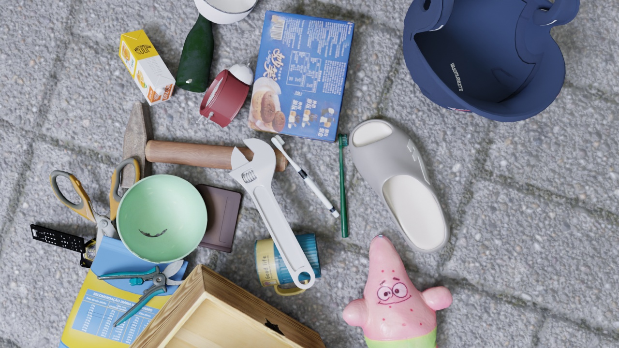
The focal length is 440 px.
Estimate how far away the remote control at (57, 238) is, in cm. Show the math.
Opposite edges: (31, 230), (84, 246)
Physical span parallel to the image plane ≈ 10.2 cm
Span in the image = √((84 - 31)² + (246 - 230)²) = 55 px
Depth = focal length · physical span / span in the image = 440 · 10.2 / 55 = 81.6 cm
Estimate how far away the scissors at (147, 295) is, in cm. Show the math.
Opposite edges: (113, 326), (183, 260)
Physical span parallel to the image plane ≈ 16.2 cm
Span in the image = √((183 - 113)² + (326 - 260)²) = 96 px
Depth = focal length · physical span / span in the image = 440 · 16.2 / 96 = 74.2 cm
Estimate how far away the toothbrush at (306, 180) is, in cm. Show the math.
Opposite edges: (273, 136), (338, 217)
Physical span parallel to the image plane ≈ 18.5 cm
Span in the image = √((338 - 273)² + (217 - 136)²) = 104 px
Depth = focal length · physical span / span in the image = 440 · 18.5 / 104 = 78.3 cm
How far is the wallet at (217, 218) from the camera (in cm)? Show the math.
Opposite edges: (218, 187), (218, 250)
Physical span parallel to the image plane ≈ 11.7 cm
Span in the image = 250 - 187 = 63 px
Depth = focal length · physical span / span in the image = 440 · 11.7 / 63 = 81.7 cm
